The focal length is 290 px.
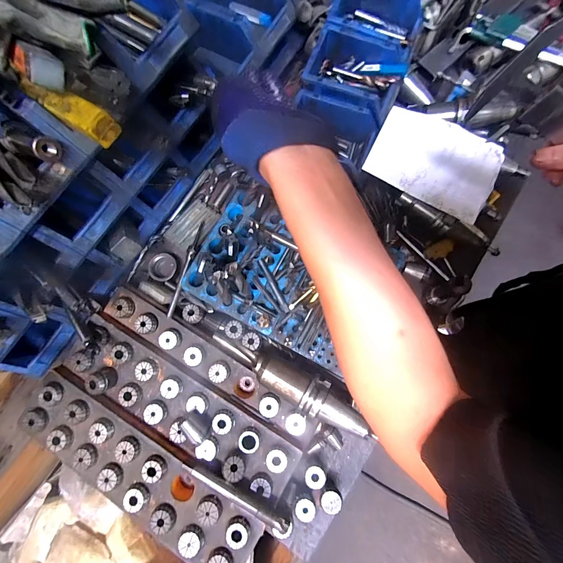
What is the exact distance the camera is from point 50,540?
0.635 metres

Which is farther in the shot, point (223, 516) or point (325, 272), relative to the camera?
point (223, 516)

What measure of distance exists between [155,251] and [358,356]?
0.418 metres

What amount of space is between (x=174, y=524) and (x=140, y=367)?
20.7 cm

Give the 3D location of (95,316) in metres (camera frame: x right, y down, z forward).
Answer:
(-0.282, 0.053, 0.438)

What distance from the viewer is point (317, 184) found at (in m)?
0.221

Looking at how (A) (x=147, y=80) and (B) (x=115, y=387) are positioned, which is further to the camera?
(B) (x=115, y=387)

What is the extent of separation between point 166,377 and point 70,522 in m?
0.551

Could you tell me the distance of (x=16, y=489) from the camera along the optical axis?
2.165 ft

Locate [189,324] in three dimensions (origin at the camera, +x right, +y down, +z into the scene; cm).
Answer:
(-14.7, 6.8, 46.0)

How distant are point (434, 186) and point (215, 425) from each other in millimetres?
490

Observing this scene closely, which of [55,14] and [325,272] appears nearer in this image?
[325,272]

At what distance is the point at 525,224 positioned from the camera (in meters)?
1.308

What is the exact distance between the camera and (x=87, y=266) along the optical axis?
459 mm

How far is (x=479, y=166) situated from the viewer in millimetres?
463

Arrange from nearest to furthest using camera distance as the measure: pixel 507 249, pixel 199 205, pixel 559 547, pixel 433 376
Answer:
pixel 559 547 < pixel 433 376 < pixel 199 205 < pixel 507 249

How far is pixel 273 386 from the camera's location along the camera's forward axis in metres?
0.411

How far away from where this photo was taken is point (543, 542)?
0.434 ft

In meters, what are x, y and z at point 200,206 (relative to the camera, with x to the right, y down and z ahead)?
(-0.145, -0.133, 0.515)

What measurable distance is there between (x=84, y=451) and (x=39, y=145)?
38.2cm

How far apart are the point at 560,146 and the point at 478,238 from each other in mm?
213

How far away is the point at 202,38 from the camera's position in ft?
1.654

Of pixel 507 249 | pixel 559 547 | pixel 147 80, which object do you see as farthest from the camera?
pixel 507 249
